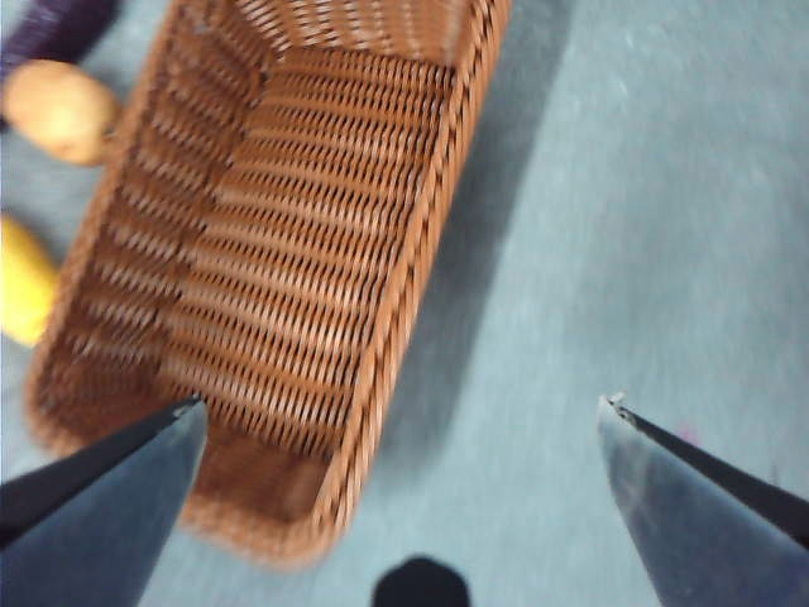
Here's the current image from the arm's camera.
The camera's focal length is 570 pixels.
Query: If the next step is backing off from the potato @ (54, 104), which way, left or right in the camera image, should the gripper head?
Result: right
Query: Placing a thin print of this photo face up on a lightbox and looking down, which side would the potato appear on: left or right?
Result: left
